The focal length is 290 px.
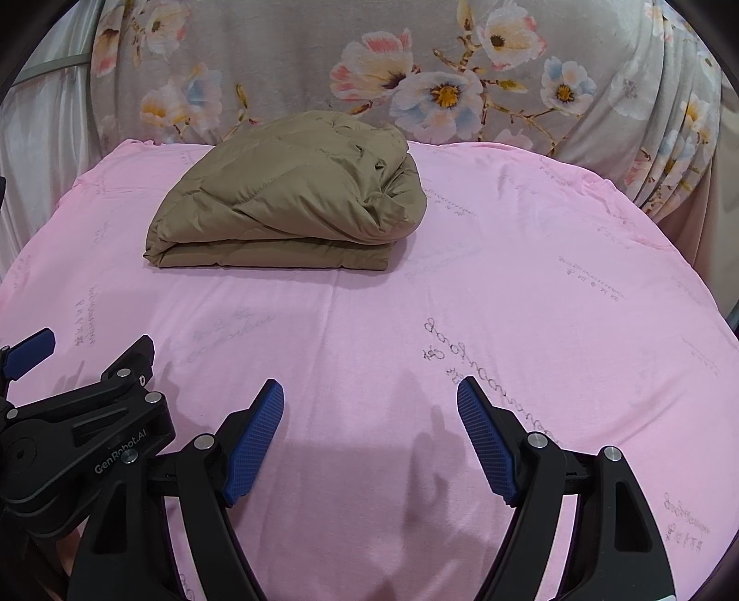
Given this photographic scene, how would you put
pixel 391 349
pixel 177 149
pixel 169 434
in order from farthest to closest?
pixel 177 149, pixel 391 349, pixel 169 434

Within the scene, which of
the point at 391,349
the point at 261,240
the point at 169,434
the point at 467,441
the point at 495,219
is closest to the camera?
the point at 169,434

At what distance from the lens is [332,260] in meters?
0.224

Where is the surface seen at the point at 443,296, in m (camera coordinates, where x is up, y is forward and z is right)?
(0.011, 0.215, 0.055)

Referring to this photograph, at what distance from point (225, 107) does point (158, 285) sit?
55.8 cm

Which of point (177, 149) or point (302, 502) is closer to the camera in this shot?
point (302, 502)

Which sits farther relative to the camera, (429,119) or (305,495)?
(429,119)

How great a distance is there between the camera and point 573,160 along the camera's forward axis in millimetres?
542

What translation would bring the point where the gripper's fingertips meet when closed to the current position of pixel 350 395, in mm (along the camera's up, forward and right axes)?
(-9, 20, -12)

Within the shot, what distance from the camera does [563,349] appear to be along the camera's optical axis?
17.9cm

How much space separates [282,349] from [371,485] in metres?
0.096

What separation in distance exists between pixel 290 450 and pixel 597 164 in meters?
0.888

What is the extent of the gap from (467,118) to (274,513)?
2.442 ft

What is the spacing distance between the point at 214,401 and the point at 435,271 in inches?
7.67

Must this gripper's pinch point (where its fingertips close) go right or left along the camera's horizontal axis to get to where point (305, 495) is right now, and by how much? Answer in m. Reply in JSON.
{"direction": "left", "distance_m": 0.031}

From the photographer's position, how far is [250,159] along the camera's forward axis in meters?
0.213

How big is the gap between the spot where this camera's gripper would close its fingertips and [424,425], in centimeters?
3.6

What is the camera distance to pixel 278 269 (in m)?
0.228

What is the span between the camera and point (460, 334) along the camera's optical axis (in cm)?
18.6

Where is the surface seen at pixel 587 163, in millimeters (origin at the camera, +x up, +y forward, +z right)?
(395, 527, 579)

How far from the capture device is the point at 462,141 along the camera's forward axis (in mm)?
587

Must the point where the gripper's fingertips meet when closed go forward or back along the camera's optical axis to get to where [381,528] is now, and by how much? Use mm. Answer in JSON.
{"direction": "back", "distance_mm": 31}

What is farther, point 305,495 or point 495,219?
point 495,219

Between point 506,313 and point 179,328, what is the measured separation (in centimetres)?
24.5

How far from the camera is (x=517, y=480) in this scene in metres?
0.060

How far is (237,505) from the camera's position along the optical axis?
0.098 meters

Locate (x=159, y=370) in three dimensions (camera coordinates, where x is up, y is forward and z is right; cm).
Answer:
(-3.9, 14.6, -13.9)
